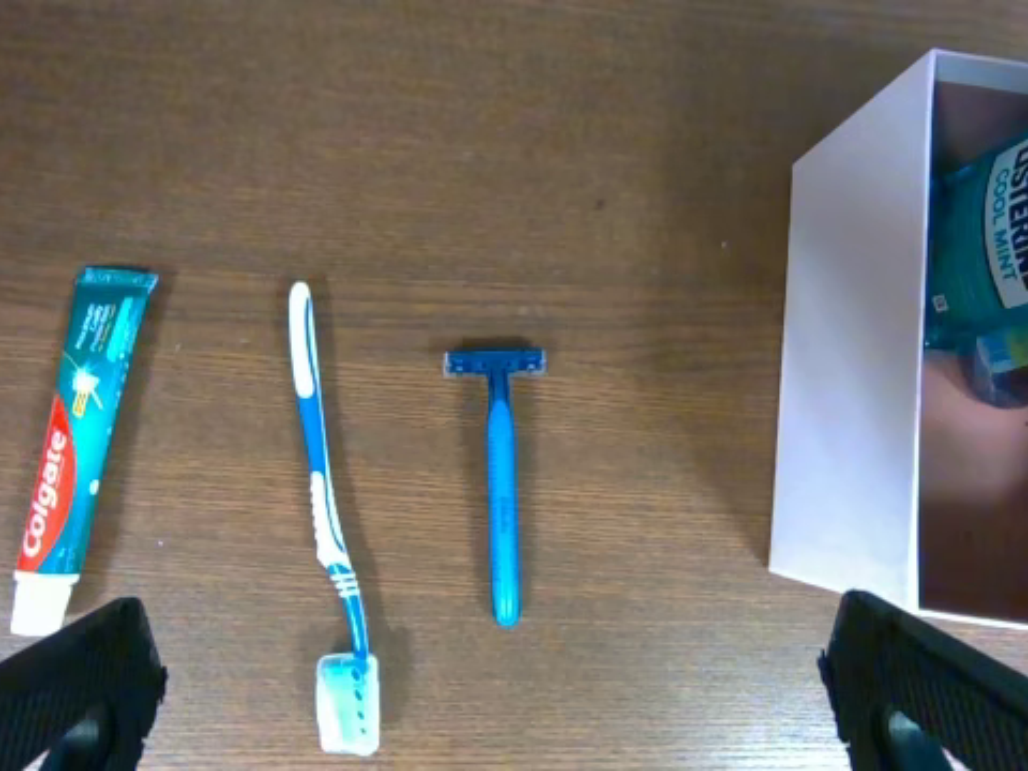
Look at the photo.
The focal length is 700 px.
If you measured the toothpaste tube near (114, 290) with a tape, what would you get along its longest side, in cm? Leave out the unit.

14.6

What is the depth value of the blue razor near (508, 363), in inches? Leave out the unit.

11.6

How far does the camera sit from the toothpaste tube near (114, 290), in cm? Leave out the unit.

28.3

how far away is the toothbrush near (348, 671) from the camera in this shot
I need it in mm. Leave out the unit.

272

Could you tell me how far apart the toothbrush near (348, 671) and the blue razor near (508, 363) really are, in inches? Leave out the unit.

5.5

